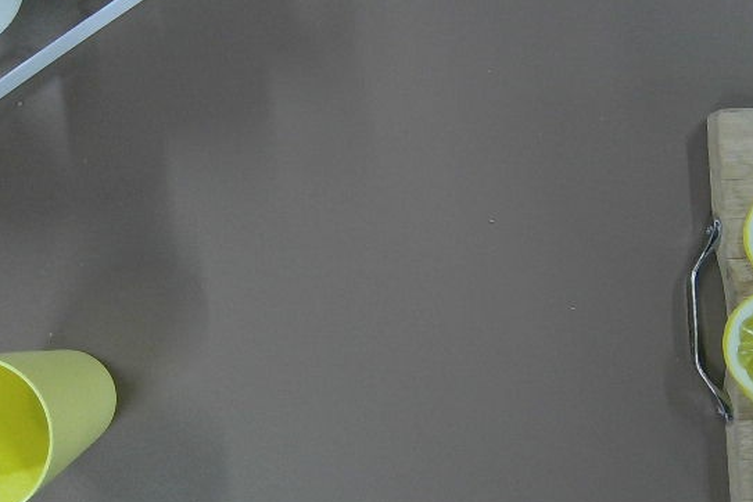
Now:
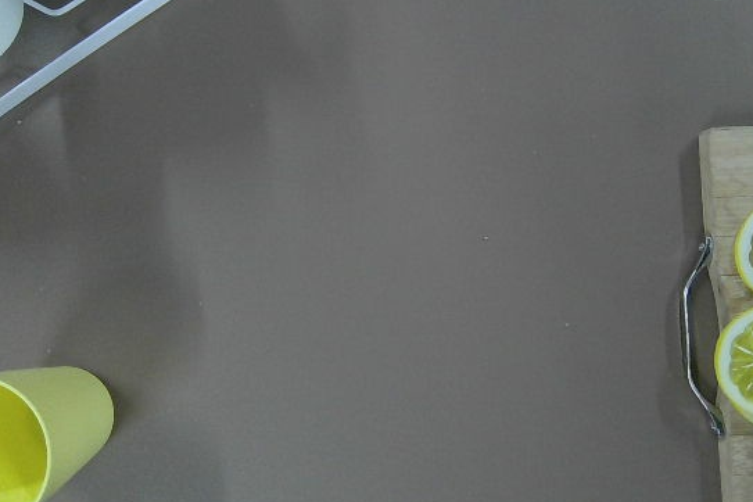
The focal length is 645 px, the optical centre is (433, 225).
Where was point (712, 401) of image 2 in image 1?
[719, 385]
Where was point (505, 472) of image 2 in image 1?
[510, 456]
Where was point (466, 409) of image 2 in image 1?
[471, 394]
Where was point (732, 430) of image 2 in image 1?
[740, 415]
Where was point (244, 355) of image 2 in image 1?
[248, 339]
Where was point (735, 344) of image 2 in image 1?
[744, 328]
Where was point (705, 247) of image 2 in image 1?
[713, 230]
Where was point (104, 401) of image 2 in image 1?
[106, 384]
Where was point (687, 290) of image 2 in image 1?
[694, 274]
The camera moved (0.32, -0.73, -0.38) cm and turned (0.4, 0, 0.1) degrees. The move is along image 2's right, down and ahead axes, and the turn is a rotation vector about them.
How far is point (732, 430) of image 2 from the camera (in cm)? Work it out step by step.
Same point in image 1: (740, 415)
Lens distortion: small
Without the rotation = (740, 415) rotated by (-0.4, 0, -0.1) degrees = (741, 419)
Parallax in y = 419 - 430 = -11 px
Pixels from centre = 419 - 225 = 194 px
Depth = (focal length * move down - pixels from centre * move ahead) / parallax = (645 * (-0.73) - 194 * (-0.38)) / (-11) = (-470.85 - (-73.72)) / (-11) = -397.13 / (-11) = 36.1 cm
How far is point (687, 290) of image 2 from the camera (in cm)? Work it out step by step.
Same point in image 1: (694, 274)
Lens distortion: small
Without the rotation = (694, 274) rotated by (-0.4, 0, -0.1) degrees = (694, 278)
Parallax in y = 278 - 290 = -12 px
Pixels from centre = 278 - 225 = 53 px
Depth = (focal length * move down - pixels from centre * move ahead) / parallax = (645 * (-0.73) - 53 * (-0.38)) / (-12) = (-470.85 - (-20.14)) / (-12) = -450.71 / (-12) = 37.6 cm
